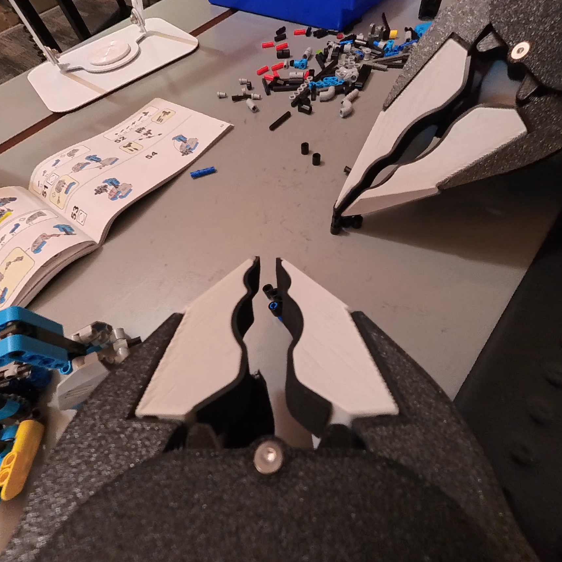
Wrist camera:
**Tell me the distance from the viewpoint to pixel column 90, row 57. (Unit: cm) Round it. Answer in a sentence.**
Its depth is about 38 cm.

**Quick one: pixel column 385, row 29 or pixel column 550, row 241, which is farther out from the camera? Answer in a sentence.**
Pixel column 385, row 29 is farther.

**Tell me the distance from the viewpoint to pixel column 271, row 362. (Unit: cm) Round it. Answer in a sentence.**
That's 17 cm.

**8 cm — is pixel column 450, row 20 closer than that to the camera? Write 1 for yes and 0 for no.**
0

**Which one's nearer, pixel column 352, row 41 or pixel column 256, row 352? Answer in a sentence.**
That would be pixel column 256, row 352.

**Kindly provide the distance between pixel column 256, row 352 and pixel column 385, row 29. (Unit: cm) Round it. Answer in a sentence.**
I get 44 cm.

